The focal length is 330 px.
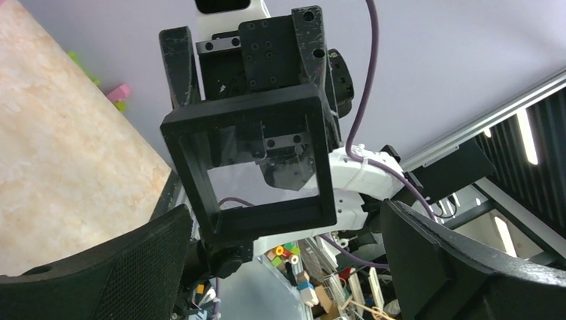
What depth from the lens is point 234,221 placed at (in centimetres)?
17.4

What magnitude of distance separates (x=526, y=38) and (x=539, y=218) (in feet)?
13.893

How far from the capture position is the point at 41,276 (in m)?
0.063

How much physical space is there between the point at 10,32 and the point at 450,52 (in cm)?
82.3

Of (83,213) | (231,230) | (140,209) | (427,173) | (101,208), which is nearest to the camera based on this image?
(231,230)

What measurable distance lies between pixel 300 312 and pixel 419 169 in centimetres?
54.9

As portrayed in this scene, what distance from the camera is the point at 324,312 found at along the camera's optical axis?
328.7 centimetres

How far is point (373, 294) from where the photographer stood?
11.221 ft

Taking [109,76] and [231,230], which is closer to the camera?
[231,230]

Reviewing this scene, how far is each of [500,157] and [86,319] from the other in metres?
5.005

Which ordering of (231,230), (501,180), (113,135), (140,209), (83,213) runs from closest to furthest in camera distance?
1. (231,230)
2. (83,213)
3. (140,209)
4. (113,135)
5. (501,180)

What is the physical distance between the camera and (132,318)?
0.088 m

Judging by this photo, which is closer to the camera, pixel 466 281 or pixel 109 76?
pixel 466 281

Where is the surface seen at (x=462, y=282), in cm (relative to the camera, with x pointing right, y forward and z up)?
(4.4, 7.7, -3.0)

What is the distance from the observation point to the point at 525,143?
11.397ft

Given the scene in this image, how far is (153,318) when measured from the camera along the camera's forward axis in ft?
0.333

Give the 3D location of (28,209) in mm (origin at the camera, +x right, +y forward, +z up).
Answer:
(-287, 367, -56)

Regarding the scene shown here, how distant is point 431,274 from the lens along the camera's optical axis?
0.093 m

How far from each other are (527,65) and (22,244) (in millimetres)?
1001

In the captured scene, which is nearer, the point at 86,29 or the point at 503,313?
the point at 503,313

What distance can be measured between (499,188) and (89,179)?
509.2 cm

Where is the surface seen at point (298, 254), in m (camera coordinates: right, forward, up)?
(0.046, 0.984, -0.287)

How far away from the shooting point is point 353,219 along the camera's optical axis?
0.513 metres
